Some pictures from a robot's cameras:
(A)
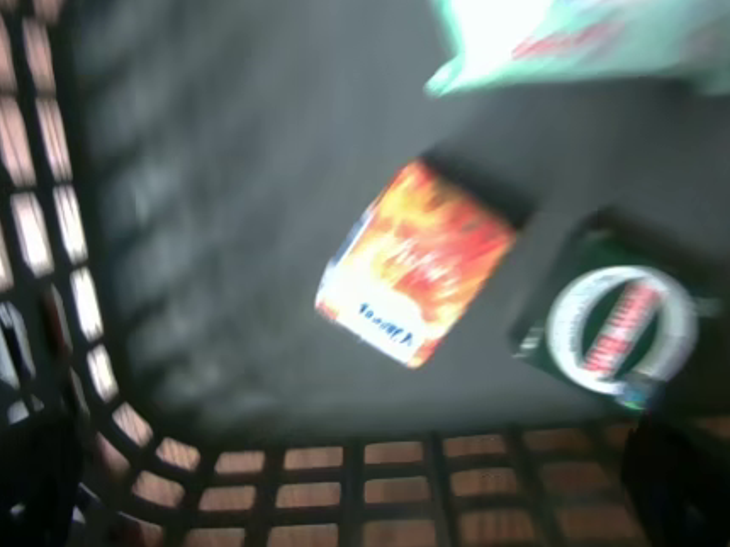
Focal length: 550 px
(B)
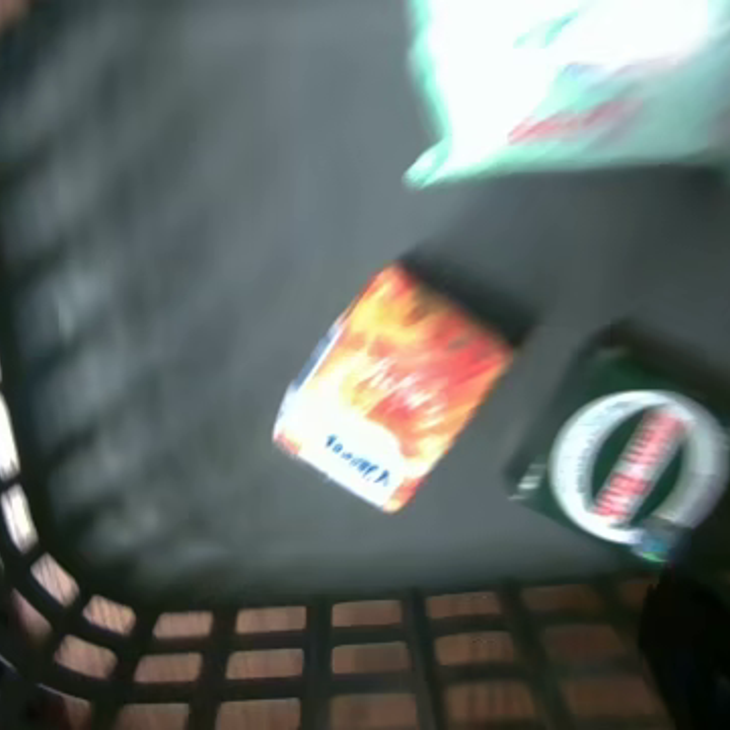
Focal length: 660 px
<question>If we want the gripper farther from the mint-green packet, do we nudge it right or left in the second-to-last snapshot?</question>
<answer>Left</answer>
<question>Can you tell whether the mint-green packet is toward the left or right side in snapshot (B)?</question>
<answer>Right</answer>
